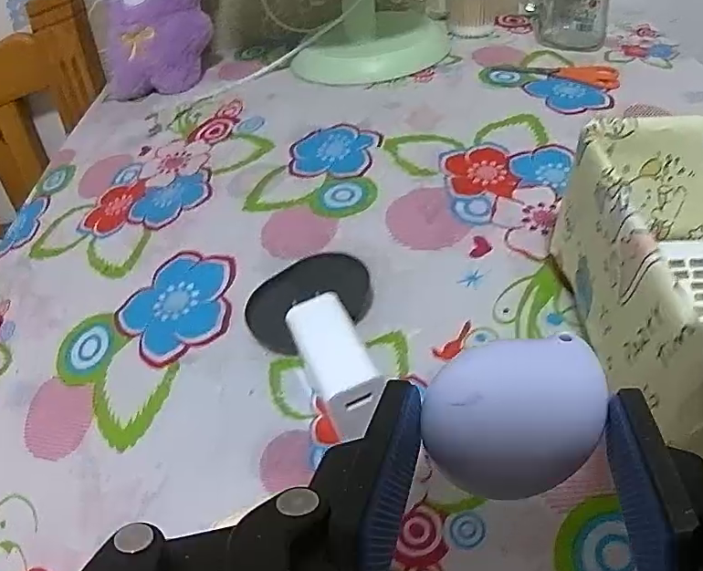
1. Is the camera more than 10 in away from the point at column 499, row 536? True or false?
False
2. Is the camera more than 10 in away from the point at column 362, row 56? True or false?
True
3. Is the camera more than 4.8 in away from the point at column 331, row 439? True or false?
True
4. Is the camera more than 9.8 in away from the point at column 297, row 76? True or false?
True
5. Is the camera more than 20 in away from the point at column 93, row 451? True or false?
False
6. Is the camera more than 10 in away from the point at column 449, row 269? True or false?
True
